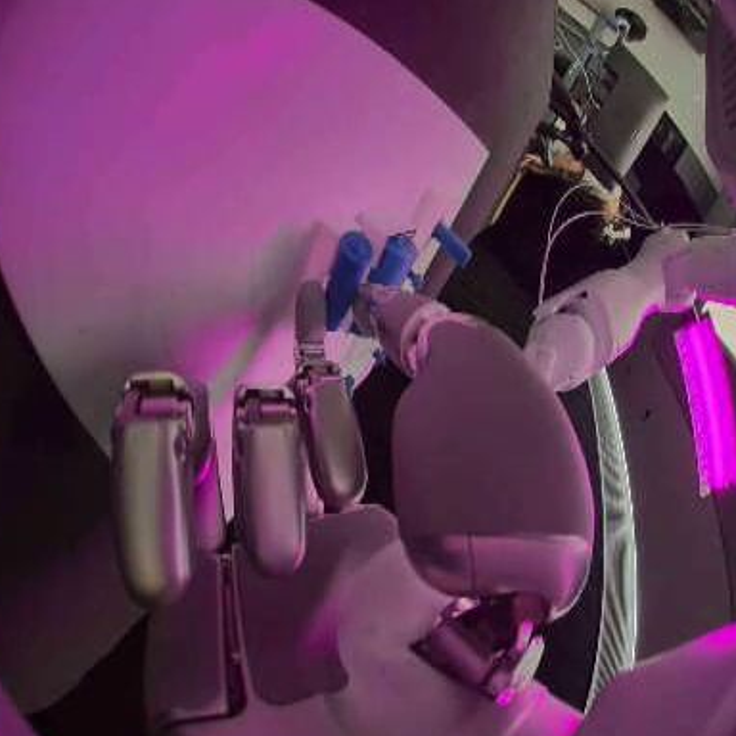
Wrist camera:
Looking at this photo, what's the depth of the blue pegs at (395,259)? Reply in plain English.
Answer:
Roughly 5.4 inches.
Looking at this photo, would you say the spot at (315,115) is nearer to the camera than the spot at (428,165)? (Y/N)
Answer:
Y
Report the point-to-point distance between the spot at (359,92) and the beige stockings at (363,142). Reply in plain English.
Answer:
No beige stockings in view, so I can't say.
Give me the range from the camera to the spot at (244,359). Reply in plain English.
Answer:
Depth: 4.8 inches.
